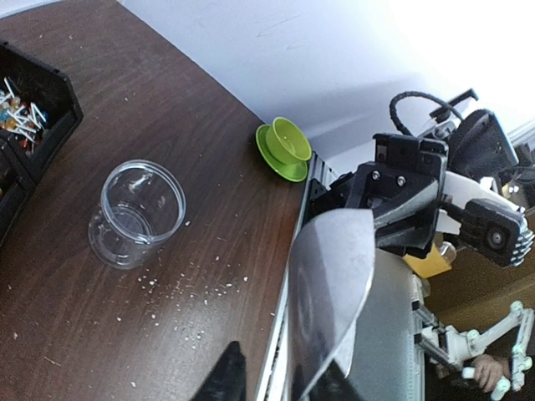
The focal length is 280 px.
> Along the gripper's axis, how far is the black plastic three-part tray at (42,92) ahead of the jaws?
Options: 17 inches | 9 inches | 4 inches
9 inches
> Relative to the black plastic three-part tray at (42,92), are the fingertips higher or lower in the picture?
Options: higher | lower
lower
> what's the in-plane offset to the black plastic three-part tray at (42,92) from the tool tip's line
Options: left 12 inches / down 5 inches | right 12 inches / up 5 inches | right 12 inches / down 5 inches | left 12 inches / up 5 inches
left 12 inches / up 5 inches
